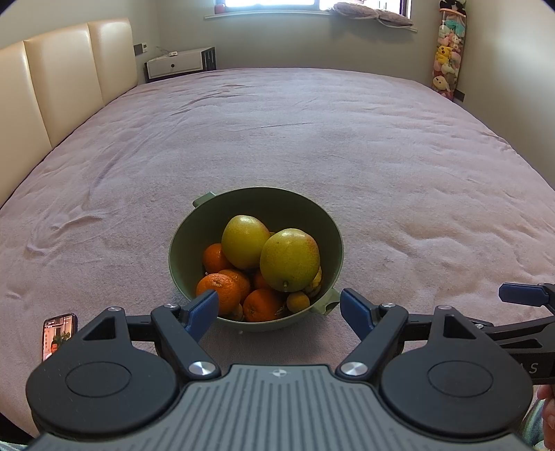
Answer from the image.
Query: In the picture, would the pear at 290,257 be moved right or left to get to the cream headboard at 97,75?
Result: left
Query: Looking at the picture, would you say the bowl at 282,209 is left or right of the cream headboard at 97,75?
Result: right
Query: The gripper's maximum opening is 10 centimetres. Is the pear too wide to go between the fingers?
Result: no
Query: In camera depth, does carrying the pear to the cream headboard at 97,75 take it farther from the lens or closer to the lens?
Result: farther
Query: to bring the bowl at 282,209 to the cream headboard at 97,75, closer to camera or farther from camera?
Result: farther
Query: To put the cream headboard at 97,75 at the pear, which way in the frame must it move? Answer with up or down.
Result: down
